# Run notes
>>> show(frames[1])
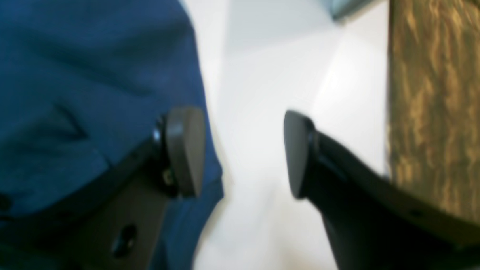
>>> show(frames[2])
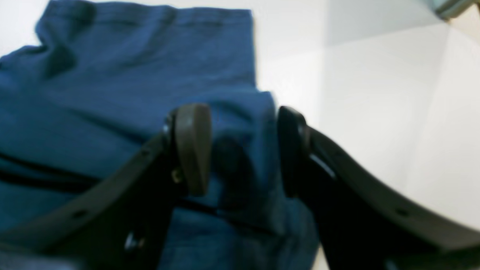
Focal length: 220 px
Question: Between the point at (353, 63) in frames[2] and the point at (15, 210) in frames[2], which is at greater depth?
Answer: The point at (353, 63) in frames[2], it's more distant.

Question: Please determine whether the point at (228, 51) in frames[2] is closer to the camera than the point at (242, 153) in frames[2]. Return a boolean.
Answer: false

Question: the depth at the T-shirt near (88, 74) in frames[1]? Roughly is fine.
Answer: 7 inches from the camera.

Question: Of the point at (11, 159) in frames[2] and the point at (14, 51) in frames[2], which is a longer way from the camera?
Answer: The point at (14, 51) in frames[2] is more distant.

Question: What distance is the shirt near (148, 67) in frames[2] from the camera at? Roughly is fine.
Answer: Depth: 6 inches.

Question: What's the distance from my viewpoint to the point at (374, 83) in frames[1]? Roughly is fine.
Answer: Depth: 11 inches.

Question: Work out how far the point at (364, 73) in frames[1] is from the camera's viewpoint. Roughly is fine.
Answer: Its depth is about 11 inches.

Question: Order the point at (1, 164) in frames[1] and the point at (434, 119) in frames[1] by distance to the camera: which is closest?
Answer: The point at (1, 164) in frames[1] sits closer.

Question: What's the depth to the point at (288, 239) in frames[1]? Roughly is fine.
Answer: Roughly 9 inches.

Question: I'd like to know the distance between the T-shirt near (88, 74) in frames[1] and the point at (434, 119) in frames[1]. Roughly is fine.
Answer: Best guess: 18 inches.

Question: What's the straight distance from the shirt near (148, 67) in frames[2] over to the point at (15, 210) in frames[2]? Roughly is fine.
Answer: Looks like 5 inches.

